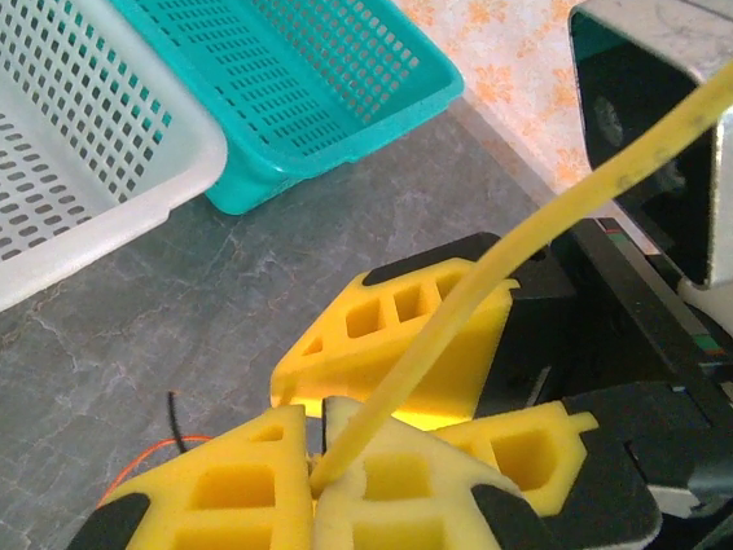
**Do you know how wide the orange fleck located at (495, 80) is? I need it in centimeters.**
approximately 4.5 centimeters

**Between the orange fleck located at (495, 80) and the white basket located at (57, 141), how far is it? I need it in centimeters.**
approximately 50.9 centimeters

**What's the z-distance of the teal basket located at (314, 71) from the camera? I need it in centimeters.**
approximately 50.9 centimeters

